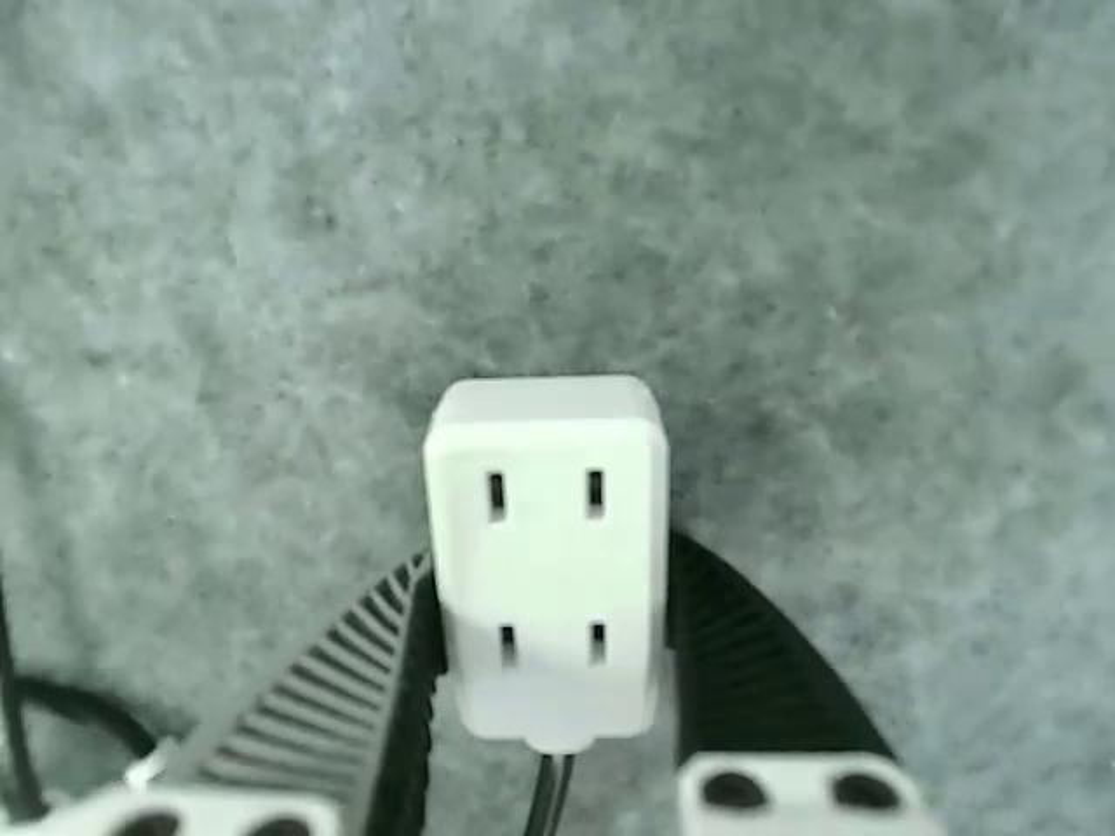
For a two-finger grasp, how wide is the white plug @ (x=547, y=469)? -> Somewhere near 27 mm.
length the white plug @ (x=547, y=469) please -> It comes to about 48 mm.
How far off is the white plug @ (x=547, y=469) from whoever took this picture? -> About 86 mm.
